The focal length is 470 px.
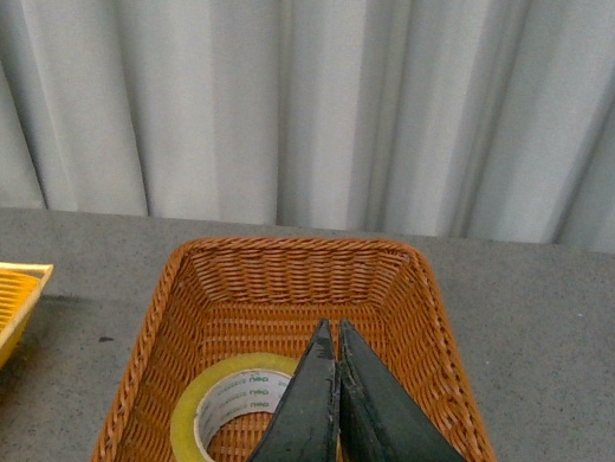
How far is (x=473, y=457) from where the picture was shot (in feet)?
0.95

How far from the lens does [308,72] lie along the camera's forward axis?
1.702ft

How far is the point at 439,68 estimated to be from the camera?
51.8cm

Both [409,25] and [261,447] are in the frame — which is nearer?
[261,447]

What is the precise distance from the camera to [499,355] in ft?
1.47

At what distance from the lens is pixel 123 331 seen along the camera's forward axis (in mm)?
450

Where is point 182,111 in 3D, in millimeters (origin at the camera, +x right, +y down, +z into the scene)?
(-144, -137, 535)

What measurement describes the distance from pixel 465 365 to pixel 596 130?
1.054 feet

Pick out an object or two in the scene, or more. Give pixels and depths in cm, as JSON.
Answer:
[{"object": "tape", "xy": [207, 421], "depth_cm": 32.8}, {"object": "basket", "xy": [296, 255], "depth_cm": 46.2}]

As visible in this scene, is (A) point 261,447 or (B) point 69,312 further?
(B) point 69,312

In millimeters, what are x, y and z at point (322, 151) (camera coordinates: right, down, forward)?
(17, -95, 563)

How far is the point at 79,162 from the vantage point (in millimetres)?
567

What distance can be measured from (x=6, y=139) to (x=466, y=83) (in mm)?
544

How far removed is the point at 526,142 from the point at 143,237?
478 mm

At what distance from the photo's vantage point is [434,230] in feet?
2.04

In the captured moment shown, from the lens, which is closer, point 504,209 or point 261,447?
point 261,447

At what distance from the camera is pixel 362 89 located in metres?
0.52

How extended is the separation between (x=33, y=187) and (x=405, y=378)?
53.2 centimetres
